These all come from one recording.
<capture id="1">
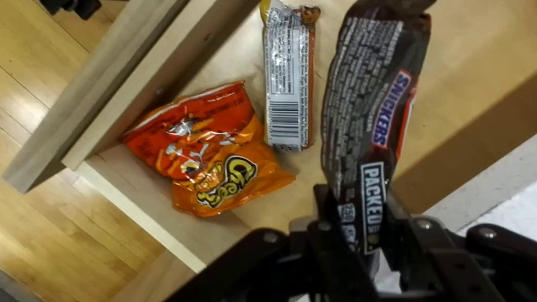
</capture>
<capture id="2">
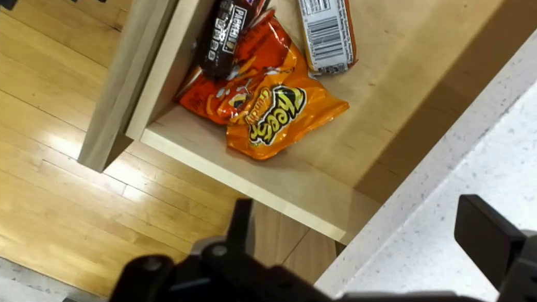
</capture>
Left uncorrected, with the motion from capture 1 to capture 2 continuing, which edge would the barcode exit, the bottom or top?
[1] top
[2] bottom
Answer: 1
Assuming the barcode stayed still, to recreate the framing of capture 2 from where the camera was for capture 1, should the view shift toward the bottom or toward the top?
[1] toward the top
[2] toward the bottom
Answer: 2
